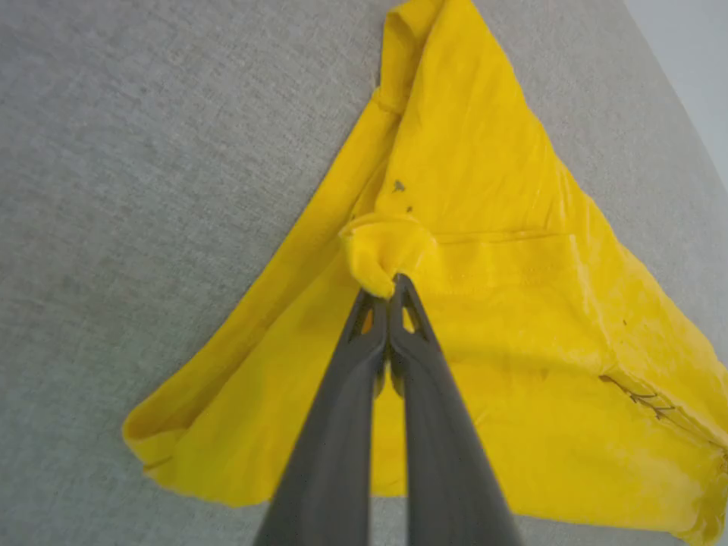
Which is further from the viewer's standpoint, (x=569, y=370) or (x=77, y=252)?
(x=569, y=370)

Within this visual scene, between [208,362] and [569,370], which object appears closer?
[208,362]

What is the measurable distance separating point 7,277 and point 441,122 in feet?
0.47

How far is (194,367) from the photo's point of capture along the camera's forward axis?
4.44 inches

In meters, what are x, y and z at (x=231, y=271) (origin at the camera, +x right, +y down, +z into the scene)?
(-0.041, -0.001, 0.117)

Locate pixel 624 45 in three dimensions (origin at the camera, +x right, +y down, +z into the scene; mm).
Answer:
(192, -168, 256)

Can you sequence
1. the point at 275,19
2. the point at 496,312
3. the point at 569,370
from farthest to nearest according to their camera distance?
the point at 569,370, the point at 496,312, the point at 275,19

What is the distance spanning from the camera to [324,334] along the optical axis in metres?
0.12

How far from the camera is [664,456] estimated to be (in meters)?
0.26

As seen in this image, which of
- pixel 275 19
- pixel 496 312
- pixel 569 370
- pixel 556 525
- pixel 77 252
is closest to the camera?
pixel 77 252

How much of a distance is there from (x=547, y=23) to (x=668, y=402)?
256 mm

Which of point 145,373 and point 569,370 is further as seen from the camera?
point 569,370

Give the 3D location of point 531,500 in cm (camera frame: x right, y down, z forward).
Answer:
(9.1, 12.3, 19.8)

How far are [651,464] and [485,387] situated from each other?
7.23 inches

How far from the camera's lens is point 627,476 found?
237mm

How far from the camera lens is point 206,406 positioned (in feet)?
0.38

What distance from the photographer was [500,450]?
0.18 metres

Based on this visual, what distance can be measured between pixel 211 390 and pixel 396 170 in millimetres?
98

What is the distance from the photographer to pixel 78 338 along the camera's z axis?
99mm

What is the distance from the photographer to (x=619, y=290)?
0.22 meters

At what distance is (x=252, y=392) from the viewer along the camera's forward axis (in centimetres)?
11.6

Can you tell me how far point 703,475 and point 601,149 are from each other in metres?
0.29

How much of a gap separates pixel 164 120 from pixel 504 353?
157 mm
